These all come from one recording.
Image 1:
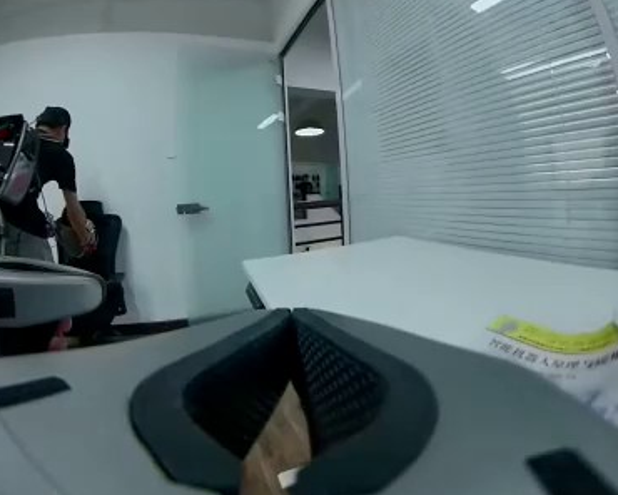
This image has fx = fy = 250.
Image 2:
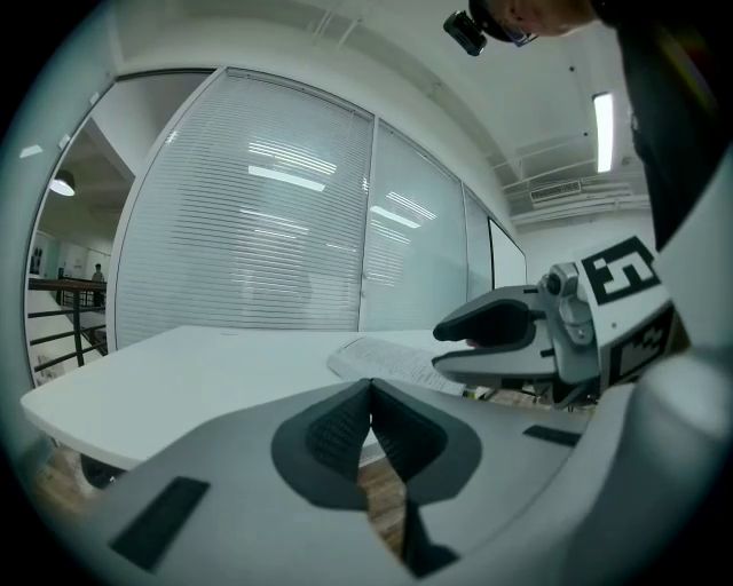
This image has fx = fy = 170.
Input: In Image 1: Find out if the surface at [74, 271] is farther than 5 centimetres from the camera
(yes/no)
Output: Yes.
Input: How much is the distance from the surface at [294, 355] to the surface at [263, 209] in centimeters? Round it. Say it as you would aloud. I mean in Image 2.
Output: Sixty centimetres.
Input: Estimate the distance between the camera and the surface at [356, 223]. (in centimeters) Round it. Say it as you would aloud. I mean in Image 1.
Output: One hundred twenty-one centimetres.
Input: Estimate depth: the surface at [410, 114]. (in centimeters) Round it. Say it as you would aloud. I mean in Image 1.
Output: Eighty centimetres.
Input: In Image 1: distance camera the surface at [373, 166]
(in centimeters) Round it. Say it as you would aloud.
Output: One hundred three centimetres.
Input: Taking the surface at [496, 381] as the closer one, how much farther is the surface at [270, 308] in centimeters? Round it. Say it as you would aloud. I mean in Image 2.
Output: Fifty-two centimetres.
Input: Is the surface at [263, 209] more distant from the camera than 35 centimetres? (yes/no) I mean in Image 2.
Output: Yes.
